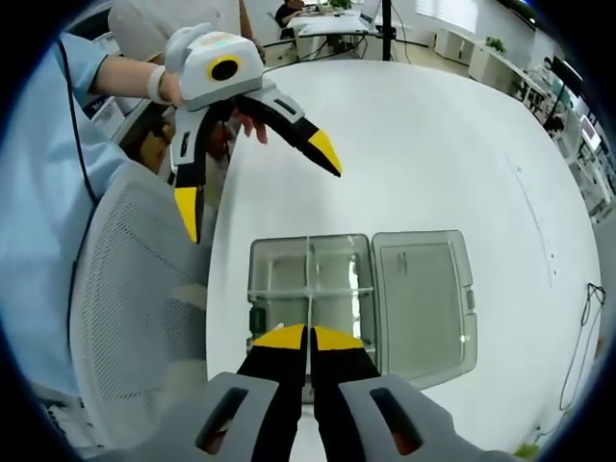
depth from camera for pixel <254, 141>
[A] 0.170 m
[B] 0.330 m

B

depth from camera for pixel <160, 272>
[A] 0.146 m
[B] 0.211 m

B

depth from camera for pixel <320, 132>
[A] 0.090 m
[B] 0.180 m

B

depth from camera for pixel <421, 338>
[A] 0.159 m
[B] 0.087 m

A

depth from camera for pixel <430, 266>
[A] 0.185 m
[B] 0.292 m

A

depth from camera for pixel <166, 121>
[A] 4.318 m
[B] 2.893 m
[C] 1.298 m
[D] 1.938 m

C

